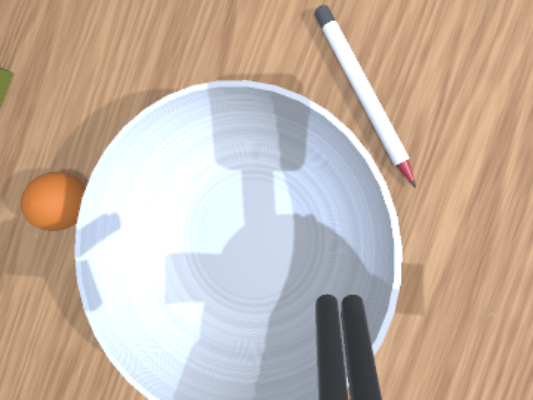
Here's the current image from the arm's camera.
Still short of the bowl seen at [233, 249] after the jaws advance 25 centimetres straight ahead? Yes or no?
no
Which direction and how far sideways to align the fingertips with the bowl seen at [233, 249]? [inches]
left: 2.0 inches
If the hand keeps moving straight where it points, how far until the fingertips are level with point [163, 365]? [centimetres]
7.2 centimetres
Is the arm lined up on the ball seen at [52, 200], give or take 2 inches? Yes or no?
no
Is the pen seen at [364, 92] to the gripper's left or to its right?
right
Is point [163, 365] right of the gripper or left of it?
left
